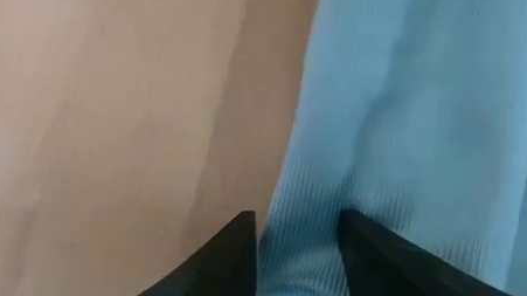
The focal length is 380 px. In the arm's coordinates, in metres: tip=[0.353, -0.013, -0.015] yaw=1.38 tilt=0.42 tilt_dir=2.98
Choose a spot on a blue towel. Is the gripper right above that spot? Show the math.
Blue towel: pixel (460, 133)
Going straight down, the gripper lands at: (296, 236)
Gap right in the picture ≈ 0.044 m
Gap up in the picture ≈ 0.028 m
Picture right, in the arm's axes = (cos(yaw), sin(yaw)) = (cos(1.38), sin(1.38)) = (0.190, 0.982)
Picture up, in the arm's axes = (-sin(yaw), cos(yaw)) = (-0.982, 0.190)
Move = gap right · picture right + gap up · picture up = 0.044 · (0.190, 0.982) + 0.028 · (-0.982, 0.190) = (-0.019, 0.049) m
New position = tip + move = (0.353, -0.013) + (-0.019, 0.049) = (0.334, 0.036) m
Length of the move = √((-0.019)² + 0.049²) = 0.053 m
Lined up (within 0.02 m)? 0.053 ≥ 0.02, so no
